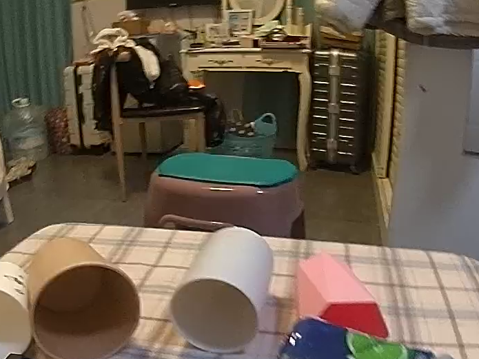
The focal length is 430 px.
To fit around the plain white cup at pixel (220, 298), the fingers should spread 64 millimetres.
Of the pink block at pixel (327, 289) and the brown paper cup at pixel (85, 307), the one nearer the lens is the pink block.
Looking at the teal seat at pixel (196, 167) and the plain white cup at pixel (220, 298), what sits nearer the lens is the plain white cup.
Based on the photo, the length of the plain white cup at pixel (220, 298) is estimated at 112 millimetres.
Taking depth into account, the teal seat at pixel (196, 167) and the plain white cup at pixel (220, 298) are 663 millimetres apart.
